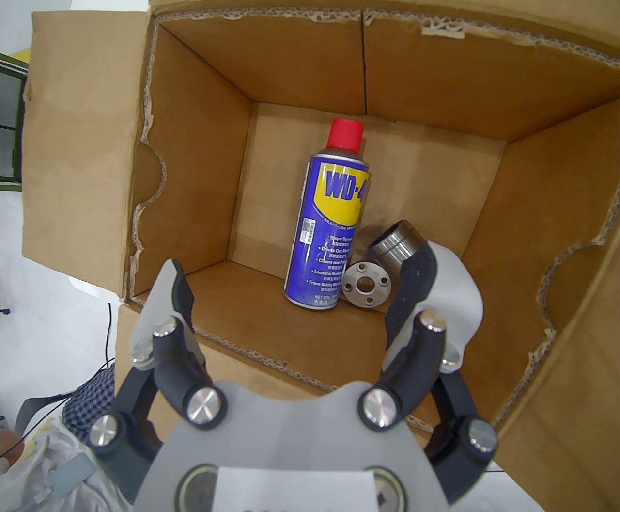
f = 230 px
Point 162,194 sits 20.8 centimetres from the camera.
Point 415,71 and point 285,383 are 24.6 centimetres apart.
From point 162,194 to point 473,181 it is 31.3 centimetres.
Point 137,398 appears at a camera distance of 7.2 centimetres.
The camera is separated from point 285,383 by 16.2 centimetres.
The distance between the lens and point 473,181 is 23.5 centimetres.
